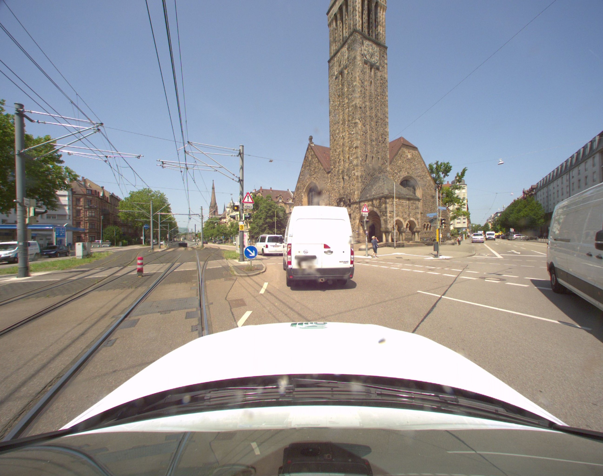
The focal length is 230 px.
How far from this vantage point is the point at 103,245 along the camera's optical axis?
66.6 m

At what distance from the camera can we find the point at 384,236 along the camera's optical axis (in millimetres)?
29797

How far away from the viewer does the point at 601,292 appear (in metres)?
3.57

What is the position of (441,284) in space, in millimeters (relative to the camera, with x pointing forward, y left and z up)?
(7276, -4381, -1534)

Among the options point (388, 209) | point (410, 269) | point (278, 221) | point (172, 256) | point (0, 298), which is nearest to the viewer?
point (0, 298)

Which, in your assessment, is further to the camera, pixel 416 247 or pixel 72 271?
pixel 416 247

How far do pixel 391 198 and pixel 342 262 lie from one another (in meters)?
25.8

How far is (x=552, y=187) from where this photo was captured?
6313 cm

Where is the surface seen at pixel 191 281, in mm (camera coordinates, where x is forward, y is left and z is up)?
(8213, 4149, -1598)

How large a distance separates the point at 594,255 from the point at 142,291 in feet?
33.6

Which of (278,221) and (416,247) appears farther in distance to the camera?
(278,221)

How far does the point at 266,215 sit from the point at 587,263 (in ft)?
171

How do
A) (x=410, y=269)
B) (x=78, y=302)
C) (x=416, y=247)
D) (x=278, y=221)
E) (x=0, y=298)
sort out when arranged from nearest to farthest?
(x=78, y=302) < (x=0, y=298) < (x=410, y=269) < (x=416, y=247) < (x=278, y=221)

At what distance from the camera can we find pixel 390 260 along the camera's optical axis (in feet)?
53.8

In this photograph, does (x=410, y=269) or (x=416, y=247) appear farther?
(x=416, y=247)

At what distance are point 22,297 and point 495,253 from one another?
93.6ft

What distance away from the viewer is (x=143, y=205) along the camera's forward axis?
76.4m

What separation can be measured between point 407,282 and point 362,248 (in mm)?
18478

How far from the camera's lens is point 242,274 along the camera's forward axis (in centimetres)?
906

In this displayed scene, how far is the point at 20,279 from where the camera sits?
356 inches

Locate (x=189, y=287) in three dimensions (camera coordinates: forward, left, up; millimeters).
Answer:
(7190, 3686, -1586)

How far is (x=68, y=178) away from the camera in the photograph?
30259 millimetres

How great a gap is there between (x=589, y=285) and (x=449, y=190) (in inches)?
2866
